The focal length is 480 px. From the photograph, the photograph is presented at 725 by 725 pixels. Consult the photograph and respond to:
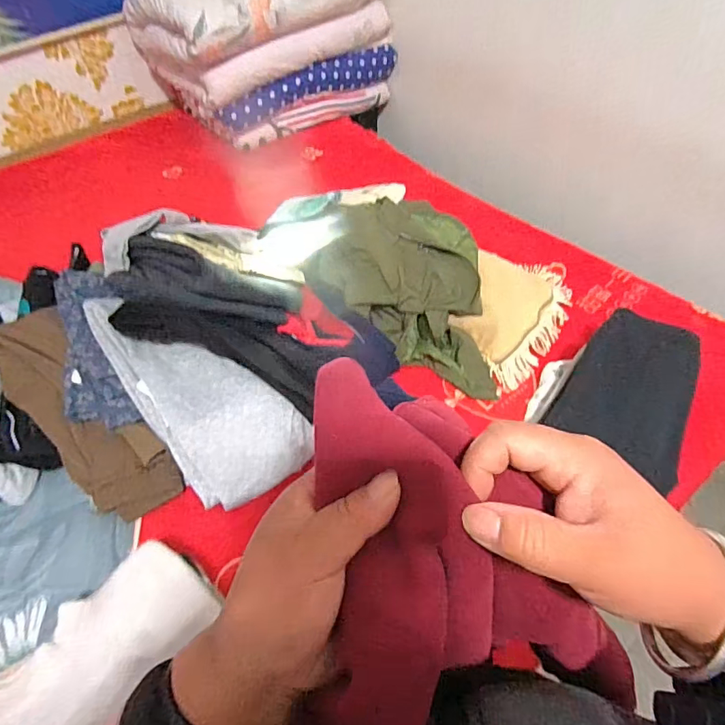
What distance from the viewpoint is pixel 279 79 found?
1456 millimetres

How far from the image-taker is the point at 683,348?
0.769 metres

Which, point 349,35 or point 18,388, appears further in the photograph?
point 349,35

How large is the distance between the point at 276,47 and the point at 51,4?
2.217 ft

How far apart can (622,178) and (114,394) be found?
5.573 feet

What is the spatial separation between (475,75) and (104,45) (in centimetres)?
127.3

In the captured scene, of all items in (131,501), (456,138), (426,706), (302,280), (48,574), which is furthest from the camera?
(456,138)

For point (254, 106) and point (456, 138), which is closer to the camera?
point (254, 106)

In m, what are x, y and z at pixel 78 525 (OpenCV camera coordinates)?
(-0.436, 0.250, 0.750)

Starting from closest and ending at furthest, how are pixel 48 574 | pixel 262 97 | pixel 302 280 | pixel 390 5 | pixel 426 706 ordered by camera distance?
pixel 426 706
pixel 48 574
pixel 302 280
pixel 262 97
pixel 390 5

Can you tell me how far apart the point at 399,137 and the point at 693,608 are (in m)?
2.076

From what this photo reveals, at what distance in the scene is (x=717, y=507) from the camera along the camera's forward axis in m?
1.504

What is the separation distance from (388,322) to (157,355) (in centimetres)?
43.5

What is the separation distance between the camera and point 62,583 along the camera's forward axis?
0.697 m

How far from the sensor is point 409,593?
0.685 feet

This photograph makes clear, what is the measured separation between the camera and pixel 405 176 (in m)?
1.427

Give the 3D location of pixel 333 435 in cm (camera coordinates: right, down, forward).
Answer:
(-1.3, 3.4, 22.6)

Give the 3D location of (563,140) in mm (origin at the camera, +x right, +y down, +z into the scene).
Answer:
(720, -795, 1711)

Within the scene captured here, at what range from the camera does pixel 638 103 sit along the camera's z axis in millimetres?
1449

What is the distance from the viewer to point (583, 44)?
1.479 m

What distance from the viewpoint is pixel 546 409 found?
2.666 ft

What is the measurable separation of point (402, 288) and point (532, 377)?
0.305 metres

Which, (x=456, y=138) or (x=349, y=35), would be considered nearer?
(x=349, y=35)
